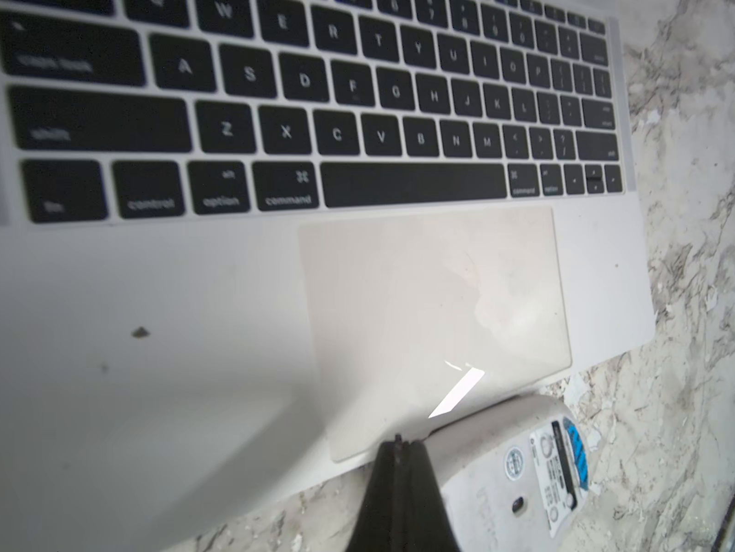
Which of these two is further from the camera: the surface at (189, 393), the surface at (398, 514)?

The surface at (189, 393)

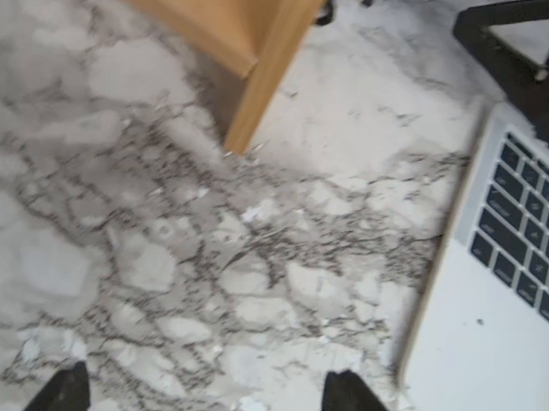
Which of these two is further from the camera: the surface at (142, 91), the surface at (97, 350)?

The surface at (142, 91)

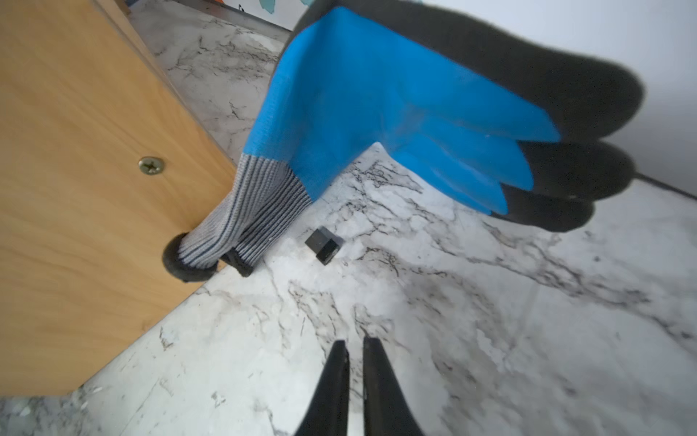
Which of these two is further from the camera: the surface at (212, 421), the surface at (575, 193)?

The surface at (212, 421)

